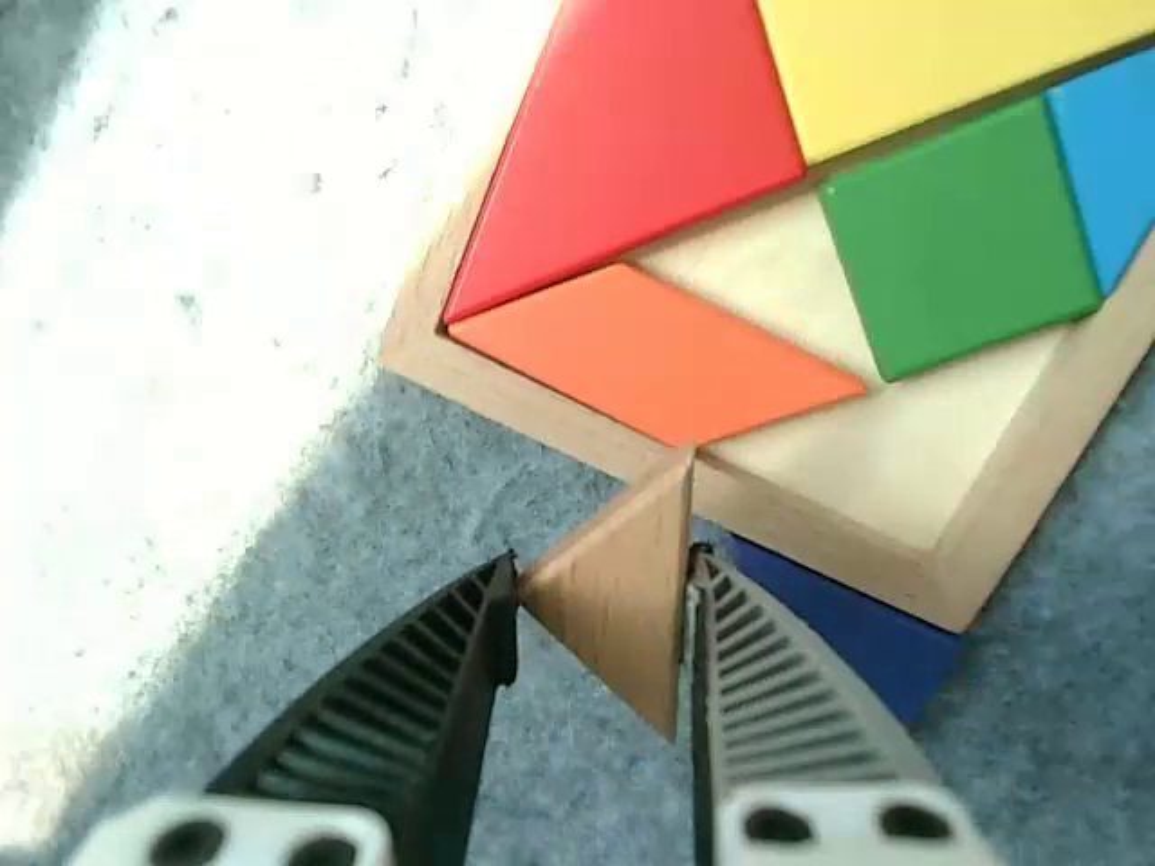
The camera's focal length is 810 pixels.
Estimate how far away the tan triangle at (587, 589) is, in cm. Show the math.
Physical size ~ 2.4 cm
Edges: (520, 585), (685, 596)
Size in pixels = sqrt((685 - 520)**2 + (596 - 585)**2) = 165 px
Distance from the camera = focal length * physical size / size in pixels = 810 * 2.4 / 165 = 11.8 cm
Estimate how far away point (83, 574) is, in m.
0.192
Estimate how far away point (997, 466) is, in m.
0.144
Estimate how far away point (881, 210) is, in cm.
13.3
